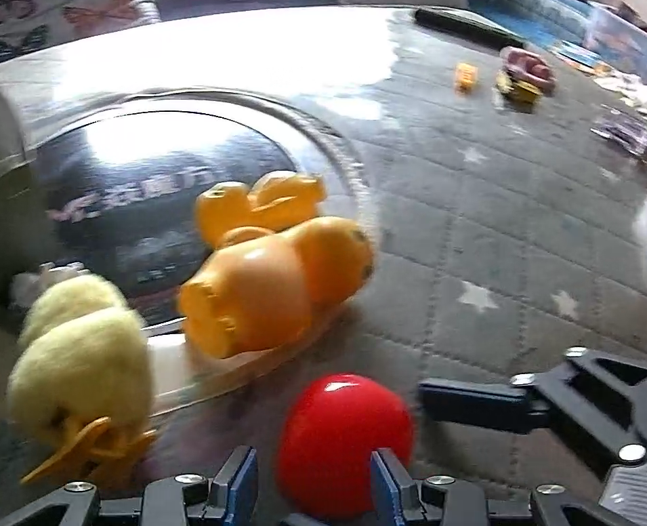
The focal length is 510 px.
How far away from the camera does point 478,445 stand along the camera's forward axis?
0.205 m

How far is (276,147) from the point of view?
360mm

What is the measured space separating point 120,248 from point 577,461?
0.266 metres

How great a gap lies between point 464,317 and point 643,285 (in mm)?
156

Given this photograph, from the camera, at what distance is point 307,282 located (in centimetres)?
22.2

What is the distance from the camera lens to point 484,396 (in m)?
0.180

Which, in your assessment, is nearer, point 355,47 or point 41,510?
point 41,510

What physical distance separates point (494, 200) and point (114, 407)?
0.284m

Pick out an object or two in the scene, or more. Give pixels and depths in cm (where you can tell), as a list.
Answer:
- glossy red heart-shaped toy [345,444]: 17.2 cm
- round dark glass plate [176,146]
- remote [467,20]: 63.0 cm
- orange plastic duck [271,288]: 20.2 cm
- yellow plush chick [81,362]: 14.5 cm

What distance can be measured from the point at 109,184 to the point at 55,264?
0.276 feet

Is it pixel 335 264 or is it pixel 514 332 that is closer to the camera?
pixel 335 264

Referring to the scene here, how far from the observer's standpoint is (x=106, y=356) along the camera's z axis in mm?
149

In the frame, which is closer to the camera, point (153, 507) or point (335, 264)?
point (153, 507)

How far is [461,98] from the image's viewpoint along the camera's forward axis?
0.460m

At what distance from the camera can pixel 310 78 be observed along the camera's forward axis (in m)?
0.449

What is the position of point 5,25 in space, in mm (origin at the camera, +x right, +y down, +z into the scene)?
(-927, -751, 1164)

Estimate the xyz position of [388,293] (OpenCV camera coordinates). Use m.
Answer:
(0.034, 0.016, 0.264)

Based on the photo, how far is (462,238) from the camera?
0.304 metres
